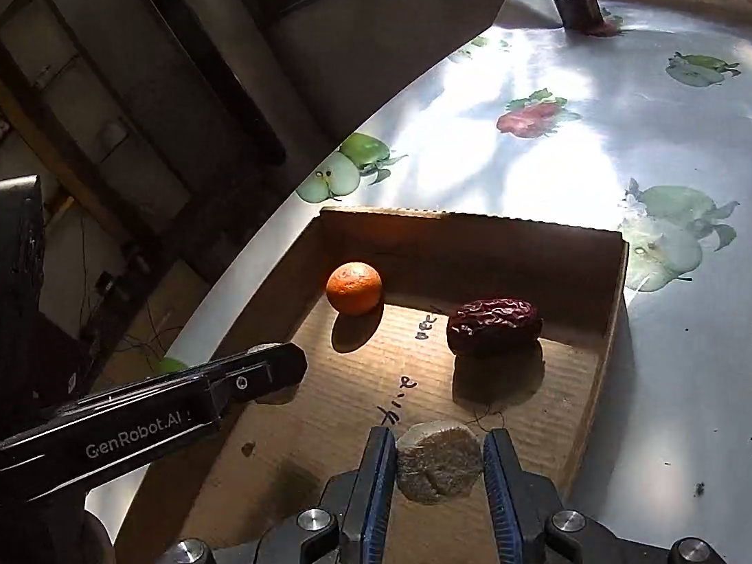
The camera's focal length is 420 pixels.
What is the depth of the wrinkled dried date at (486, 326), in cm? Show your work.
Actual span ≈ 4.4 cm
Endpoints: (446, 329), (542, 322)
Apparent span = sqrt((542 - 446)^2 + (329 - 322)^2) = 96 px
Distance from the camera = focal length * actual span / apparent span = 420 * 4.4 / 96 = 19.3 cm
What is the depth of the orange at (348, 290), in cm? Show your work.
Actual span ≈ 3.3 cm
Endpoints: (327, 297), (380, 280)
Apparent span = sqrt((380 - 327)^2 + (297 - 280)^2) = 56 px
Distance from the camera = focal length * actual span / apparent span = 420 * 3.3 / 56 = 24.8 cm
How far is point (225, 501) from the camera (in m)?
0.211
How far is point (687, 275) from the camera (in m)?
0.192
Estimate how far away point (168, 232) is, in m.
1.314
